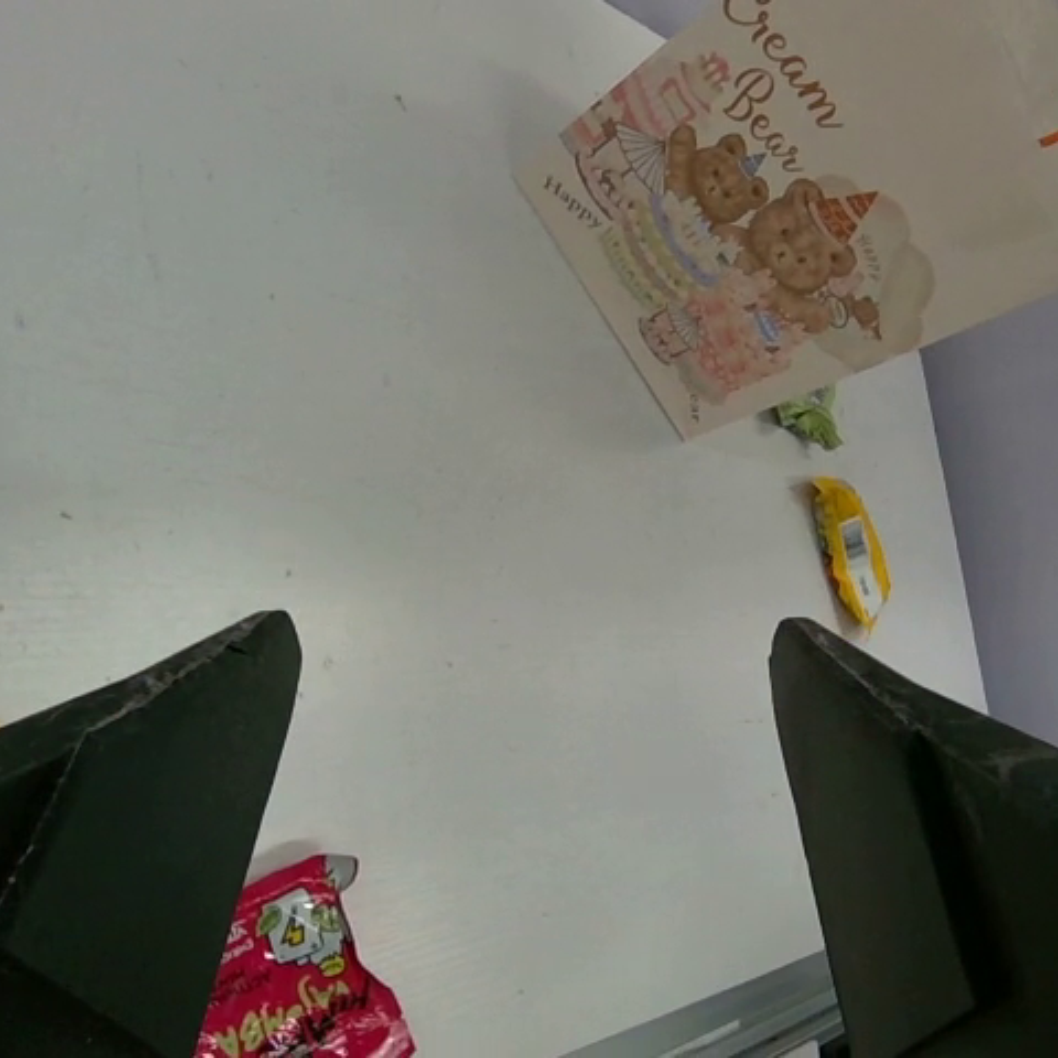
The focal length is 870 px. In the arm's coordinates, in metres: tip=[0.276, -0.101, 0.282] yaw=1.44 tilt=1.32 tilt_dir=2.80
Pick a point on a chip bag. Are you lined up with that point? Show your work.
Chip bag: pixel (296, 992)
Where the gripper would land if lowered vertically: (116, 756)
Gap right in the picture ≈ 0.083 m
Gap up in the picture ≈ -0.089 m
Picture right, in the arm's axes = (cos(yaw), sin(yaw)) = (cos(1.44), sin(1.44)) = (0.130, 0.991)
Picture up, in the arm's axes = (-sin(yaw), cos(yaw)) = (-0.991, 0.130)
Move = gap right × picture right + gap up × picture up = 0.083 × (0.130, 0.991) + (-0.089) × (-0.991, 0.130) = (0.099, 0.071) m
Goal = tip + move = (0.276, -0.101) + (0.099, 0.071) = (0.375, -0.030) m
Distance to move = √(0.099² + 0.071²) = 0.122 m
Lined up (within 0.02 m)? 0.122 ≥ 0.02, so no
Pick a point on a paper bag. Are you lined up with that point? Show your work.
Paper bag: pixel (821, 188)
Where the gripper would land if lowered vertically: (116, 756)
Gap right in the picture ≈ 0.244 m
Gap up in the picture ≈ 0.294 m
Picture right, in the arm's axes = (cos(yaw), sin(yaw)) = (cos(1.44), sin(1.44)) = (0.130, 0.991)
Picture up, in the arm's axes = (-sin(yaw), cos(yaw)) = (-0.991, 0.130)
Move = gap right × picture right + gap up × picture up = 0.244 × (0.130, 0.991) + 0.294 × (-0.991, 0.130) = (-0.260, 0.280) m
Goal = tip + move = (0.276, -0.101) + (-0.260, 0.280) = (0.016, 0.179) m
Distance to move = √((-0.260)² + 0.280²) = 0.382 m
Lined up (within 0.02 m)? 0.382 ≥ 0.02, so no
